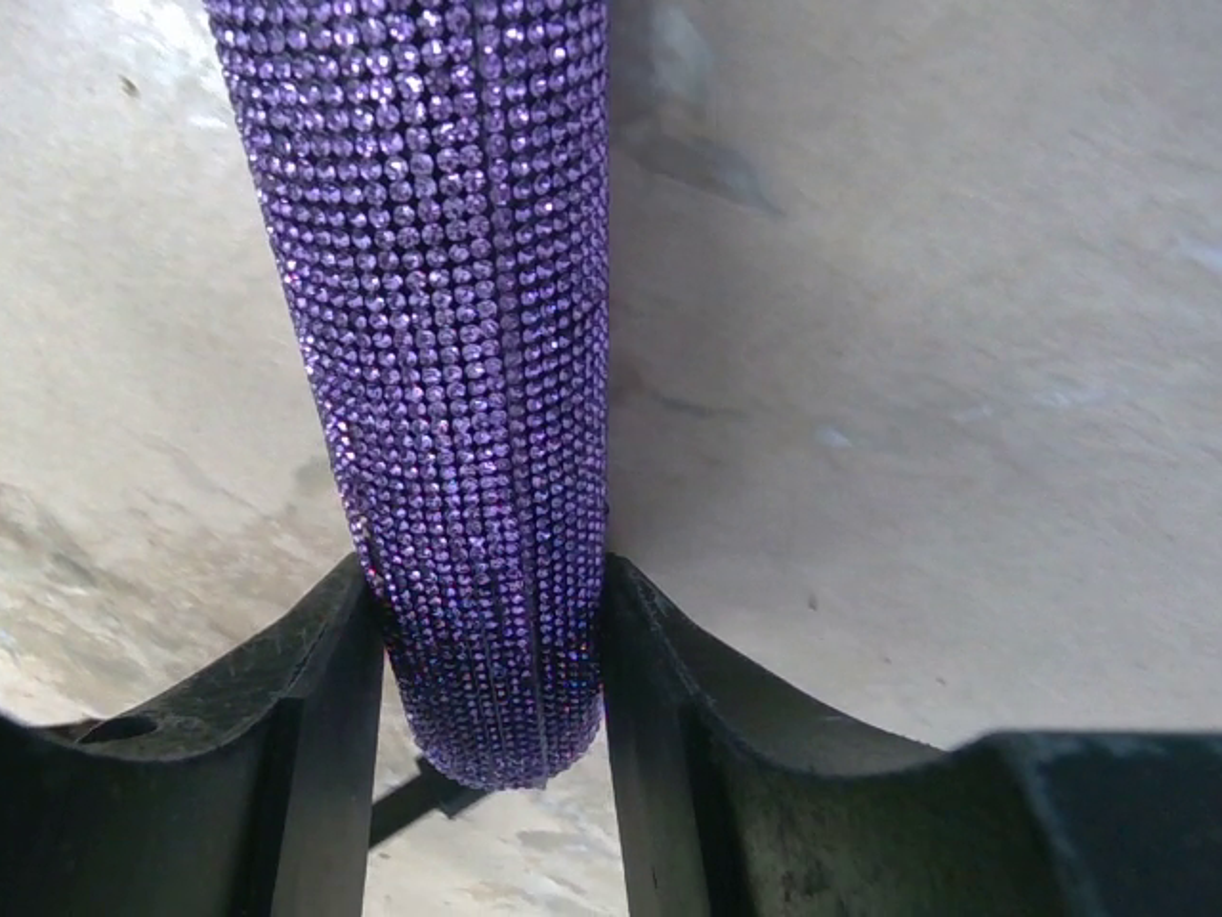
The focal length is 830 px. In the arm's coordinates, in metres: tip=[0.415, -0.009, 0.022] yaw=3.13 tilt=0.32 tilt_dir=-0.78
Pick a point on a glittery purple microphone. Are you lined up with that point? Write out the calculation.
Glittery purple microphone: at (417, 106)
Spot straight below the gripper: (491, 616)
Error right in the picture ≈ 0.001 m
Error up in the picture ≈ 0.089 m
Picture right, in the arm's axes = (cos(yaw), sin(yaw)) = (cos(3.13), sin(3.13)) = (-1.000, 0.012)
Picture up, in the arm's axes = (-sin(yaw), cos(yaw)) = (-0.012, -1.000)
Move = error right * picture right + error up * picture up = 0.001 * (-1.000, 0.012) + 0.089 * (-0.012, -1.000) = (-0.002, -0.089) m
Target = tip + move = (0.415, -0.009) + (-0.002, -0.089) = (0.413, -0.098) m
Distance to move = sqrt((-0.002)^2 + (-0.089)^2) = 0.089 m
Lined up (within 0.02 m)? 0.089 >= 0.02, so no
